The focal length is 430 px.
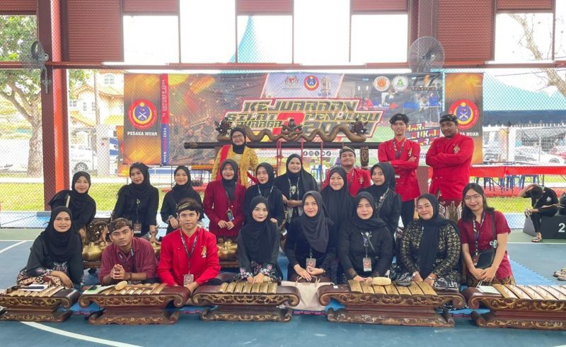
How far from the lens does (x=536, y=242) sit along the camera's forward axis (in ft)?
23.2

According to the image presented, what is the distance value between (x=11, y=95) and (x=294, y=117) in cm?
928

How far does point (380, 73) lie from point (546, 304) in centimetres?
588

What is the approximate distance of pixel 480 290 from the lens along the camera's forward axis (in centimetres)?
370

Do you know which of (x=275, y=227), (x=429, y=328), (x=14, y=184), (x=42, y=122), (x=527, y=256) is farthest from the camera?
(x=14, y=184)

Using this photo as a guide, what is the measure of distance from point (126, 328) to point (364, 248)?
7.57 feet

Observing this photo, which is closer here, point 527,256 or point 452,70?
point 527,256

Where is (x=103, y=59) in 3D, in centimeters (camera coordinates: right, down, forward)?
(-385, -244, 927)

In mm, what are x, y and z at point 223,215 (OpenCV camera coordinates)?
(-728, 514, 5320)

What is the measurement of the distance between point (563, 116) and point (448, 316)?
31.1 feet

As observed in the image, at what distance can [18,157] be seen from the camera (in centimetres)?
1554

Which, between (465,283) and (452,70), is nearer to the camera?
(465,283)

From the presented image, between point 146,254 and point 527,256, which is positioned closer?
point 146,254

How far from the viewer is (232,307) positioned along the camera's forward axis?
384 cm

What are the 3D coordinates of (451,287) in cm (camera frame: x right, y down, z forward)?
(150, 102, 384)

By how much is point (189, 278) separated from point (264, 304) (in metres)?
0.78

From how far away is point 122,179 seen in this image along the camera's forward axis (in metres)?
14.6

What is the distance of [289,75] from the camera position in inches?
340

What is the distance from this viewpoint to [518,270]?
5.51m

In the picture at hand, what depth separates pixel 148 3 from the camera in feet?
30.2

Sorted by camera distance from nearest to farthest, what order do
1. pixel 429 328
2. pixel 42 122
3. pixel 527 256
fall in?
1. pixel 429 328
2. pixel 527 256
3. pixel 42 122

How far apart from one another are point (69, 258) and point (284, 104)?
5.29 metres

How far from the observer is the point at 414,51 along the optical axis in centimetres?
811
